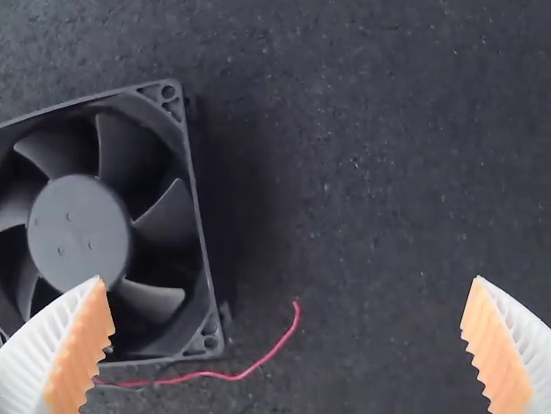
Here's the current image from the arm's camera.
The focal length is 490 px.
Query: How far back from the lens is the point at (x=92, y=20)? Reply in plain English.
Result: The distance between the lens and the point at (x=92, y=20) is 17.9 cm.
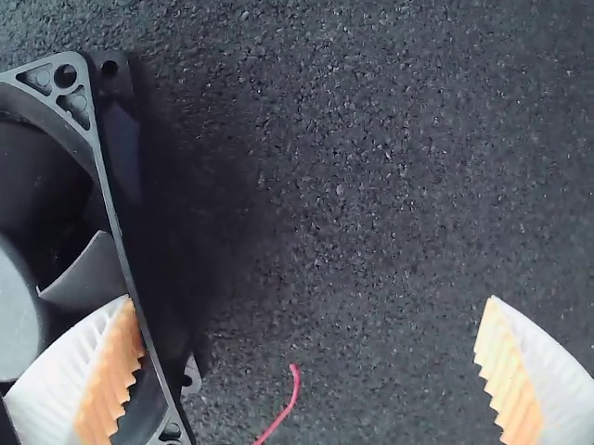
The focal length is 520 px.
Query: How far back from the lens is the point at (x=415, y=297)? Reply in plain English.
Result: The distance between the lens and the point at (x=415, y=297) is 13.4 cm.
